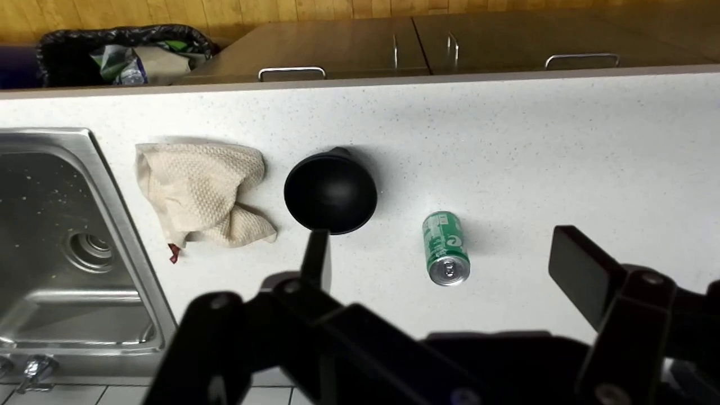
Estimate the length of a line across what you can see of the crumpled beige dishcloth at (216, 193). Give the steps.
Real size ≈ 15.6 cm
Opposite edges: (151, 204), (254, 187)
Apparent size = sqrt((254 - 151)^2 + (204 - 187)^2) = 104 px
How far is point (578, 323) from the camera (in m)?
0.72
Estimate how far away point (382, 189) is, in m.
0.60
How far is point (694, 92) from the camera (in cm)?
50.3
